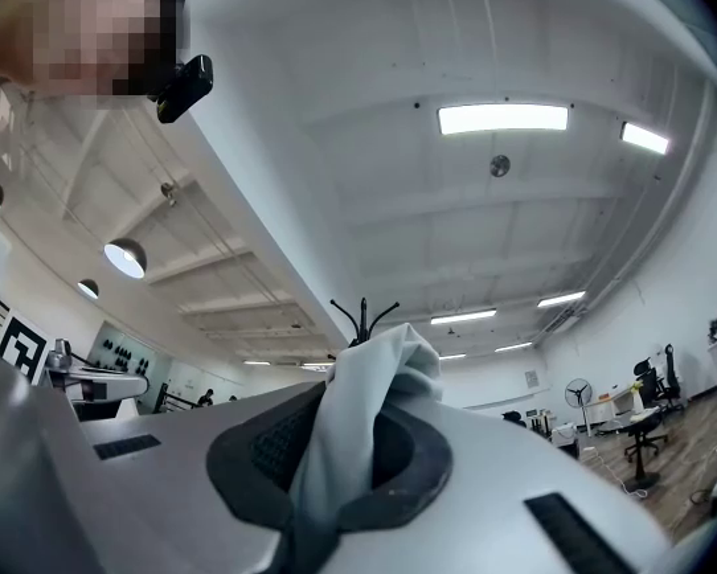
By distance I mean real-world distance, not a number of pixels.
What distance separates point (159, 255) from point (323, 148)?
437.9 cm

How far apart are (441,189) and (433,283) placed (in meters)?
1.918

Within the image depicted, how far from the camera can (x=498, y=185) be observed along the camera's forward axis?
7.619ft

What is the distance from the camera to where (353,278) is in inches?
136.70

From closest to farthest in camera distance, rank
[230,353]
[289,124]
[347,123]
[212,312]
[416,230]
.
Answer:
[289,124]
[347,123]
[416,230]
[212,312]
[230,353]

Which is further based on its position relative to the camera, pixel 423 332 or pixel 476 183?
pixel 423 332

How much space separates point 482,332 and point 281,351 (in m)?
6.256

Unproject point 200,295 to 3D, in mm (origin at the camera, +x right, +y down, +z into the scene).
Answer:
(-4185, 253, 4383)

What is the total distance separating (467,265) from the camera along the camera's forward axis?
356.9cm

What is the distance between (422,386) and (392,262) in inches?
139.21

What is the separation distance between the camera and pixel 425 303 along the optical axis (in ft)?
14.704

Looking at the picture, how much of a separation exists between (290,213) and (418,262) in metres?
2.652

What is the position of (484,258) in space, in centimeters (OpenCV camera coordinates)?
(234.2, -51.1, 341.2)

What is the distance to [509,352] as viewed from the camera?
547.0 cm

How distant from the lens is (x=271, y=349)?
20.449ft

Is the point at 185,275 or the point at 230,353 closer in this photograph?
the point at 185,275

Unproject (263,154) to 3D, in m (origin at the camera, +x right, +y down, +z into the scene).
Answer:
(-0.631, -0.917, 1.121)

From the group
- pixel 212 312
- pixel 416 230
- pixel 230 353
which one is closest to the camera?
pixel 416 230

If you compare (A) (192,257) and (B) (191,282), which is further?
(B) (191,282)

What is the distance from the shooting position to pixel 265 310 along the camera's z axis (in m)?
4.622

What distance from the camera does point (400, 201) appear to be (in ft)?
8.588

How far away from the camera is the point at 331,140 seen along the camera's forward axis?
1948mm

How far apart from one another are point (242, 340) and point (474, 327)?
6.998 meters
